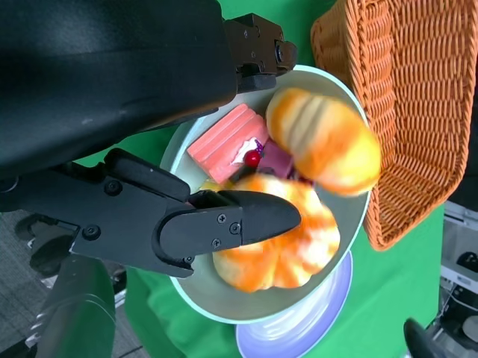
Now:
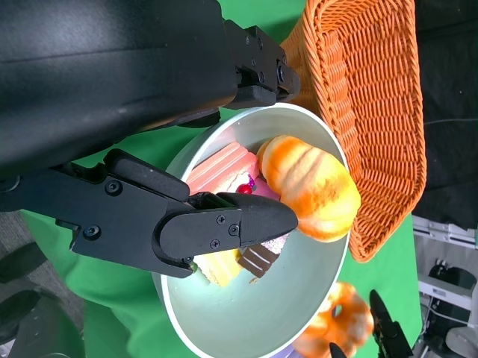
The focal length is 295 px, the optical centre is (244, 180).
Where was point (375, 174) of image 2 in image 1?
[408, 161]
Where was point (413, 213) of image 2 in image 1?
[448, 200]
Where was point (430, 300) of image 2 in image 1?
[453, 286]
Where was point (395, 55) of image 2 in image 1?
[452, 32]
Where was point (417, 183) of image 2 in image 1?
[454, 174]
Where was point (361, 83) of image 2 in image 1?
[408, 61]
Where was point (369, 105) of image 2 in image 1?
[413, 87]
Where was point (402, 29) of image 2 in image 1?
[465, 2]
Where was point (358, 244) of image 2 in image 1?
[378, 233]
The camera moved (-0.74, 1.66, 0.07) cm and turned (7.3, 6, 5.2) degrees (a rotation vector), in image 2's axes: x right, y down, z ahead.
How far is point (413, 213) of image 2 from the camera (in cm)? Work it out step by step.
Match in image 1: (448, 200)
Lens distortion: small
Without the rotation = (448, 200) rotated by (-7.3, -6, -5.2) degrees = (410, 219)
Disparity in y = 219 − 213 = 6 px, too small to triangulate
Depth by eye ≈ 102.4 cm
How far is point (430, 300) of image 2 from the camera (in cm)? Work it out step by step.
Match in image 1: (453, 286)
Lens distortion: small
Without the rotation = (453, 286) rotated by (-7.3, -6, -5.2) degrees = (428, 303)
Disparity in y = 303 − 300 = 3 px, too small to triangulate
Depth by eye ≈ 142.6 cm
